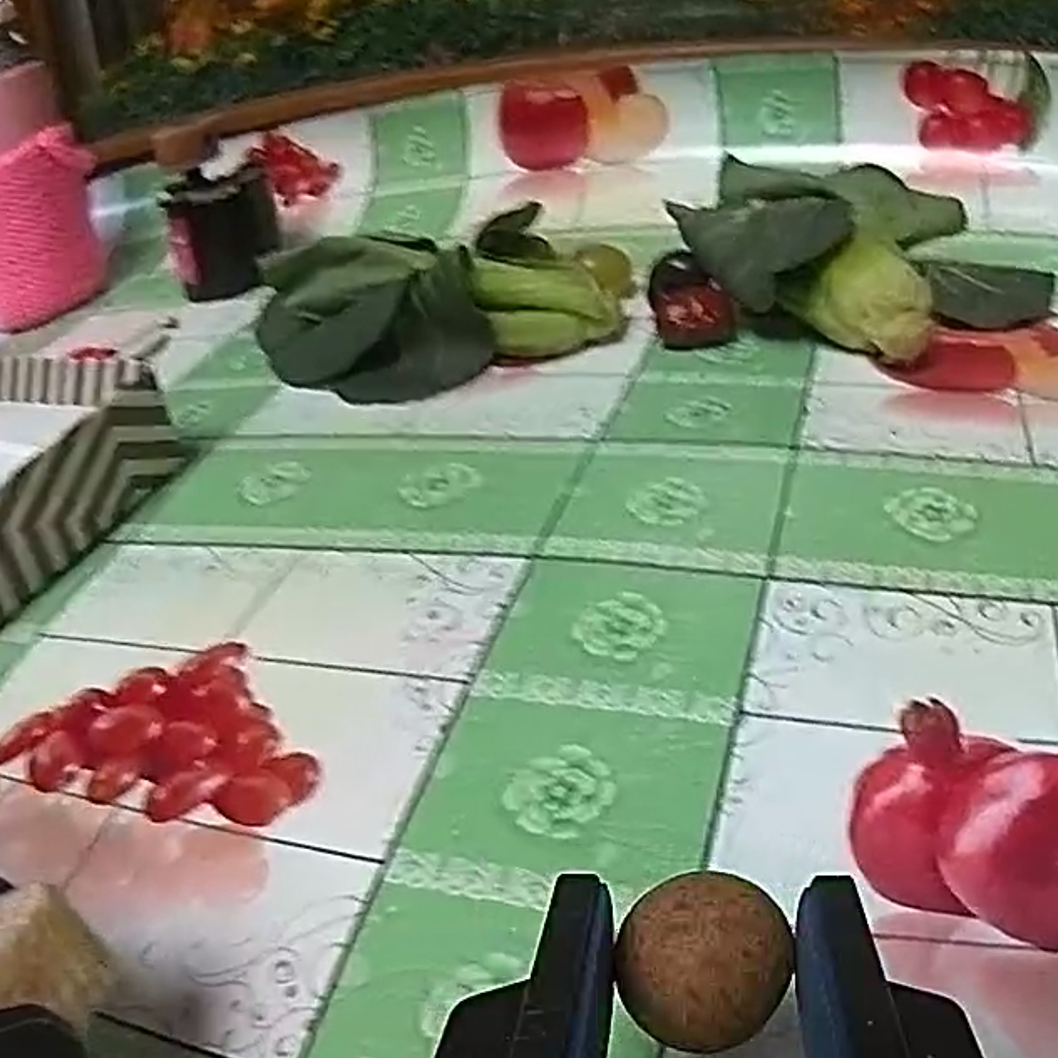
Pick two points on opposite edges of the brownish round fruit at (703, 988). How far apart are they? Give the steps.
Physical span ≈ 2.1 cm
Edges: (703, 873), (703, 1052)
Span in the image = 1052 - 873 = 179 px
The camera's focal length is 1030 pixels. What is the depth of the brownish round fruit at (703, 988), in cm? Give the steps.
Distance from the camera = focal length · physical span / span in the image = 1030 · 2.1 / 179 = 12.1 cm
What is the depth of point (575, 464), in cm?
28.6
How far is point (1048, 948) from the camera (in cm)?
15.9
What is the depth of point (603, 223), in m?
0.456
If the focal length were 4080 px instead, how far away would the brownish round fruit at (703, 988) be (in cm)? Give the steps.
Distance from the camera = focal length · physical span / span in the image = 4080 · 2.1 / 179 = 47.9 cm
